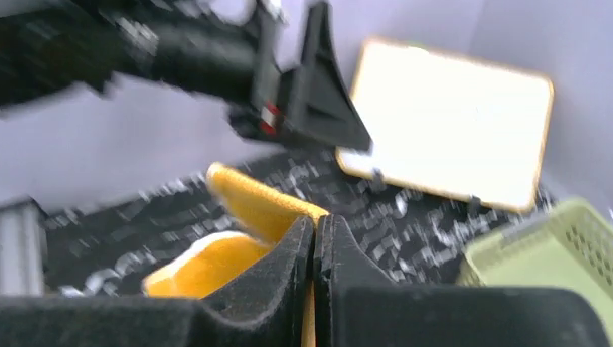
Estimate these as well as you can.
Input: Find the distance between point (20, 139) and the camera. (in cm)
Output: In camera coordinates, point (20, 139) has a depth of 55.4 cm.
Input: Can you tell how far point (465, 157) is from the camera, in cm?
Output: Point (465, 157) sits 63.7 cm from the camera.
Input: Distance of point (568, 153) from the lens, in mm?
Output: The estimated depth of point (568, 153) from the camera is 659 mm.
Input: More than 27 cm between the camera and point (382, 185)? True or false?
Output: True
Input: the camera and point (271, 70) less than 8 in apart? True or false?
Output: False
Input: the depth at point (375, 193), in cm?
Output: Looking through the camera, point (375, 193) is about 66.3 cm away.
